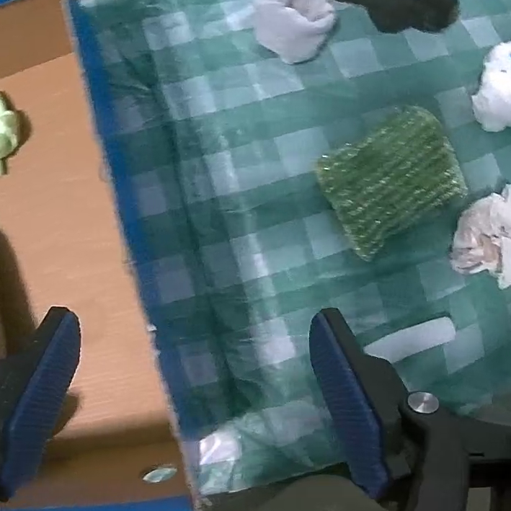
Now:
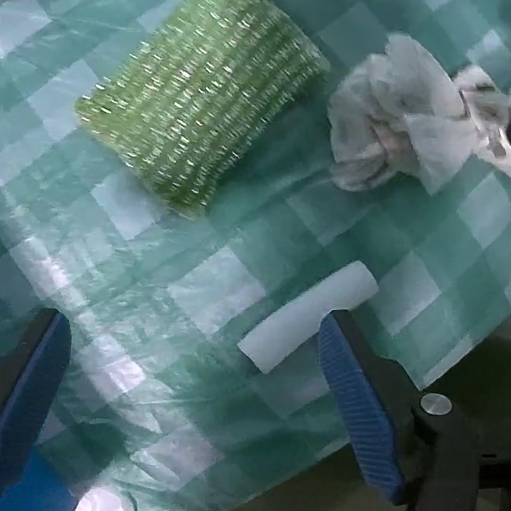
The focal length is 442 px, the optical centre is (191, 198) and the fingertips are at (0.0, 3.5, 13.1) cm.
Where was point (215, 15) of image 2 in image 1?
[413, 134]
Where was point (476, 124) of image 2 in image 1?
out of view
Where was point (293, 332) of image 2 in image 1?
[395, 351]
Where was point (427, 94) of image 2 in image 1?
out of view
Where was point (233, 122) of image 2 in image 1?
[405, 207]
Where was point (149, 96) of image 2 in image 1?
[363, 172]
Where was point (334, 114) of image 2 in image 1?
[461, 221]
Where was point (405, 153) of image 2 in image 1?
[494, 259]
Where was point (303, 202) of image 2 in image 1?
[425, 270]
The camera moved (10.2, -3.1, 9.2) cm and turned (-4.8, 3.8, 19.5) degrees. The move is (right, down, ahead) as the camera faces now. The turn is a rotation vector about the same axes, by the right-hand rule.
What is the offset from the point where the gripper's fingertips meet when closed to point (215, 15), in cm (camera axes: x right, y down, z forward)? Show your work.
In image 1: (413, 134)
Lens distortion: too large to triangulate
Depth by eye ≈ 20.0 cm
Right of the camera ≈ 1.1 cm
Down from the camera ≈ -8.8 cm
Offset = (right, down, depth) - fingertips = (1.1, -8.8, 20.0) - (0.0, 3.5, 13.1) = (1.1, -12.3, 6.9) cm
Would the fingertips close on that exact spot? no
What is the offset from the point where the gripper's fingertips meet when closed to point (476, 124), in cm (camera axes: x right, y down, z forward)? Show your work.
In image 1: out of view, so can't triangulate
Depth by eye ≈ 18.2 cm
Right of the camera ≈ 13.9 cm
Down from the camera ≈ -3.6 cm
Offset = (right, down, depth) - fingertips = (13.9, -3.6, 18.2) - (0.0, 3.5, 13.1) = (13.9, -7.1, 5.1) cm
Would the fingertips close on that exact spot? no
